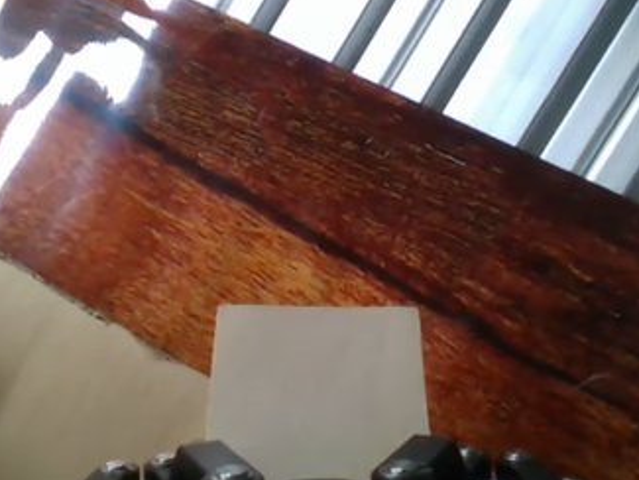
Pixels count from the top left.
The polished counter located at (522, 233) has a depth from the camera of 31.7 cm.
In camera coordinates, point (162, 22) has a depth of 37.2 cm.
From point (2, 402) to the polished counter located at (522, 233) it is 21.9 cm.
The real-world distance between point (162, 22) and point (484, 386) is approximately 19.8 cm.
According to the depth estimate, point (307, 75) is 34.8 cm from the camera.
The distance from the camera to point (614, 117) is 31.2 cm.
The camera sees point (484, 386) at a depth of 31.5 cm.
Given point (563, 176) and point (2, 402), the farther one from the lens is point (2, 402).
